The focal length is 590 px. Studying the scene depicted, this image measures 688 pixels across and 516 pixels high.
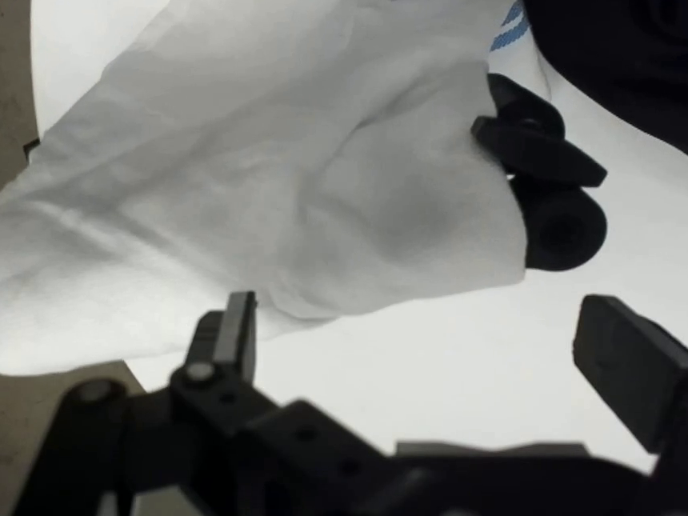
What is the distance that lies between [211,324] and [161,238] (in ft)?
0.171

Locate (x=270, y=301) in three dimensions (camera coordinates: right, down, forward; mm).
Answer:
(-22, 13, 175)

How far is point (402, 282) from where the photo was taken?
0.558ft

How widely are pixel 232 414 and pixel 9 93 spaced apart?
1.287 metres

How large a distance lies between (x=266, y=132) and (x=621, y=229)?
1.104 ft

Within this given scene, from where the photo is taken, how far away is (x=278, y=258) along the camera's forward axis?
17.2 cm

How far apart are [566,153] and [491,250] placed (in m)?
0.035

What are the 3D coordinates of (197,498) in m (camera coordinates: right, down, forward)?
(-0.029, 0.047, 0.114)

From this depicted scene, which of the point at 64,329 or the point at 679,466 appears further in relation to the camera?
the point at 64,329

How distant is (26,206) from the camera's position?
0.216m

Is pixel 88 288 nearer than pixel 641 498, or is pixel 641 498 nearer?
pixel 641 498

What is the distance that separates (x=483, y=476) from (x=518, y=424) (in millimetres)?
460

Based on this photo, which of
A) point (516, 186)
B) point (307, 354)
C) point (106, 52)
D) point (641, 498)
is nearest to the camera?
point (641, 498)

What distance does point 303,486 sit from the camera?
0.280 feet

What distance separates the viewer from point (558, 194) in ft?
0.564

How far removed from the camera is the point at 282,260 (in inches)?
6.75

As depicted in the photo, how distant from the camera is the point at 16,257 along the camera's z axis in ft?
0.649

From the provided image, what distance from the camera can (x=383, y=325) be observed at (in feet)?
1.605

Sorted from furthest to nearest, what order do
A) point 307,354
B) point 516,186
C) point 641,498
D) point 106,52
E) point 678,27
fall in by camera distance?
point 307,354 → point 106,52 → point 678,27 → point 516,186 → point 641,498

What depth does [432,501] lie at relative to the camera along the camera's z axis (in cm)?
7.8

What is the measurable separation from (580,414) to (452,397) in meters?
0.106

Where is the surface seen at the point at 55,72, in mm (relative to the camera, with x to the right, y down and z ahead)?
(-205, -132, 402)

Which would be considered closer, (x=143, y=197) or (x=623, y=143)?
(x=143, y=197)
